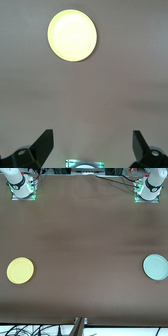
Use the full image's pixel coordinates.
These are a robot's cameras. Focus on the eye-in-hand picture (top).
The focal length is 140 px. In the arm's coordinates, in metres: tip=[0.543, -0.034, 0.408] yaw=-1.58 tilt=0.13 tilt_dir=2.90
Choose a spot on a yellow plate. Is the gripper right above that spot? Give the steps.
Yellow plate: pixel (72, 35)
Going straight down, the gripper lands at: (102, 75)
Gap right in the image: about -0.114 m
Gap up in the image: about 0.158 m
Image right, in the arm's axes = (cos(yaw), sin(yaw)) = (cos(-1.58), sin(-1.58)) = (-0.009, -1.000)
Image up, in the arm's axes = (-sin(yaw), cos(yaw)) = (1.000, -0.009)
Move = gap right * image right + gap up * image up = -0.114 * (-0.009, -1.000) + 0.158 * (1.000, -0.009) = (0.159, 0.113) m
Target = tip + move = (0.543, -0.034) + (0.159, 0.113) = (0.702, 0.079) m
Distance to move = sqrt(0.159^2 + 0.113^2) = 0.195 m
Lined up (within 0.02 m)? 0.195 >= 0.02, so no
